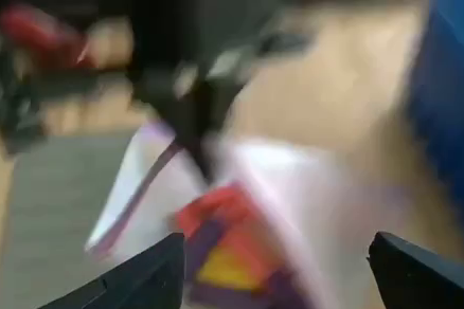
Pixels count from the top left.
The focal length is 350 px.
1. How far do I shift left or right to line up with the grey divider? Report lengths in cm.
left: 23.1
